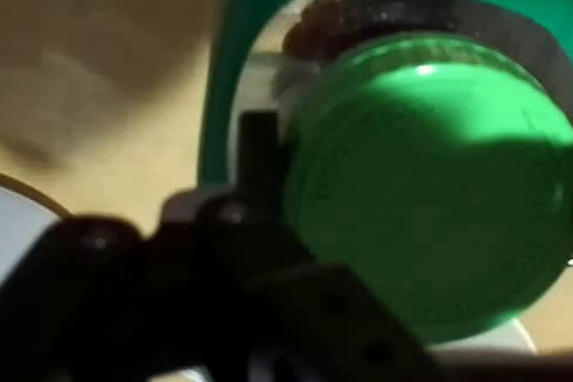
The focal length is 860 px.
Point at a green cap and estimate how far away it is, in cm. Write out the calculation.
Position in the image: (437, 166)
Opposite edges: (318, 82), (560, 272)
Span in pixels = sqrt((560 - 318)^2 + (272 - 82)^2) = 308 px
Physical span: about 5.6 cm
Depth = focal length * physical span / span in pixels = 860 * 5.6 / 308 = 15.6 cm
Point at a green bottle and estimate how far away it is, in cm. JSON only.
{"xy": [411, 43], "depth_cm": 15.4}
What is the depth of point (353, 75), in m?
0.150
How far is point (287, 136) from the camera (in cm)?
15.4
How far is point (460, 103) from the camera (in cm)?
14.6
